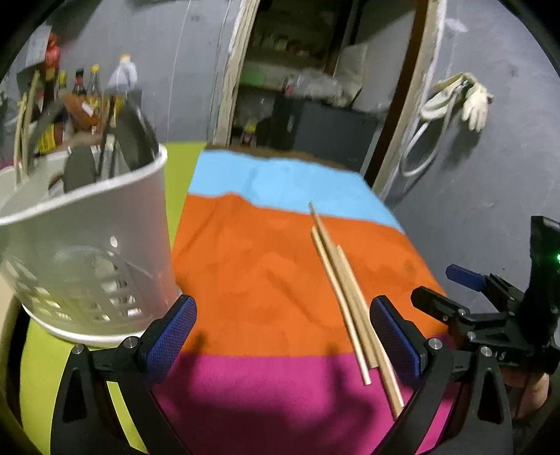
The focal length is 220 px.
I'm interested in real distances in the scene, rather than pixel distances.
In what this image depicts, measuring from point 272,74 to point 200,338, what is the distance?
200.2 centimetres

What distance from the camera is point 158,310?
0.115 meters

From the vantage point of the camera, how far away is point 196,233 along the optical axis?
21.5 centimetres

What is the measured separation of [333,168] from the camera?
450mm

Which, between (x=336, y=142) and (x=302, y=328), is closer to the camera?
(x=302, y=328)

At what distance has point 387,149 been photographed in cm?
81.7

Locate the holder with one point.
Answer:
(87,245)

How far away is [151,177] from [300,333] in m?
0.153

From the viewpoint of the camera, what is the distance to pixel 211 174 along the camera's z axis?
30.1 cm

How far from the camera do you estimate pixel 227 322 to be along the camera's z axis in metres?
0.157

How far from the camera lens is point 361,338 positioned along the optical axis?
6.58 inches

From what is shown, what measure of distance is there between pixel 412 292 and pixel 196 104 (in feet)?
2.300

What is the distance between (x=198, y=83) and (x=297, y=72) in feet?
4.842

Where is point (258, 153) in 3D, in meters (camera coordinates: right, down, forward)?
(-0.048, -0.175, 0.429)

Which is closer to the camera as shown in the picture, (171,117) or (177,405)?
(177,405)

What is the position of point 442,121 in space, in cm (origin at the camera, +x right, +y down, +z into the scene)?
(62.8, -44.6, 57.2)

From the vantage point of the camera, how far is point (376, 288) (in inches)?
8.64

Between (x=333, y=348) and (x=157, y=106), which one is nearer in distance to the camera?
(x=333, y=348)
